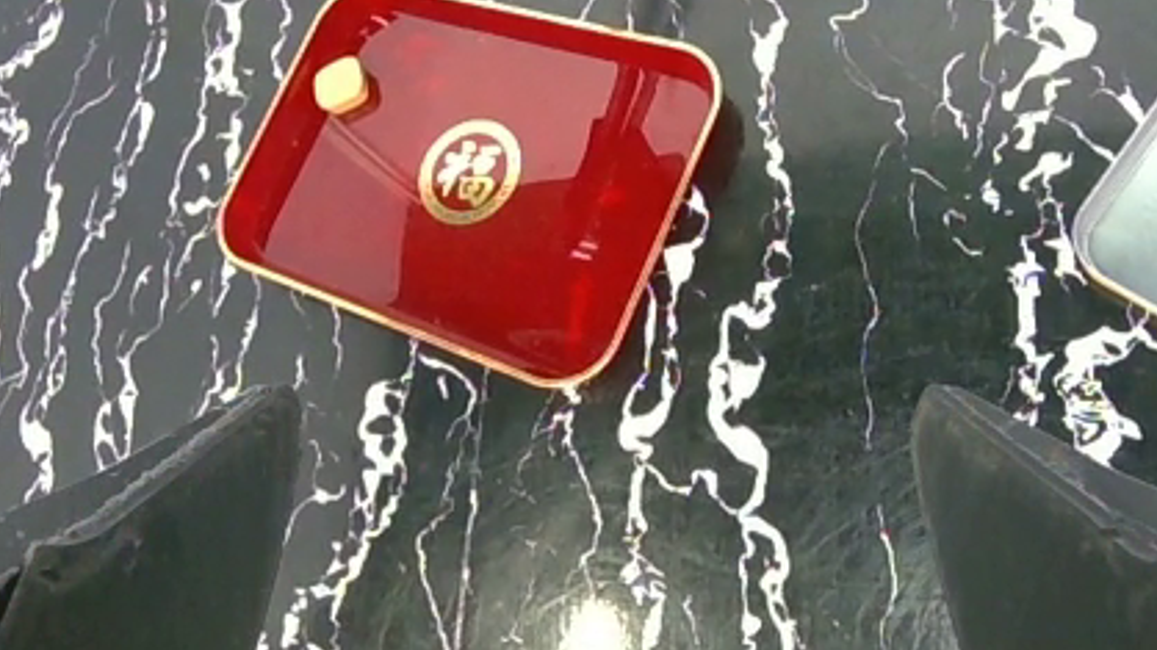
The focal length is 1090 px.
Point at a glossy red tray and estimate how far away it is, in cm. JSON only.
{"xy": [488, 195], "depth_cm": 52.6}
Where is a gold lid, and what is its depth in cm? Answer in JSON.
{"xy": [341, 84], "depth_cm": 56.7}
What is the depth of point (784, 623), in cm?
41.7
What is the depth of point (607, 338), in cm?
47.9
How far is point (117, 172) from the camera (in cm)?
62.6
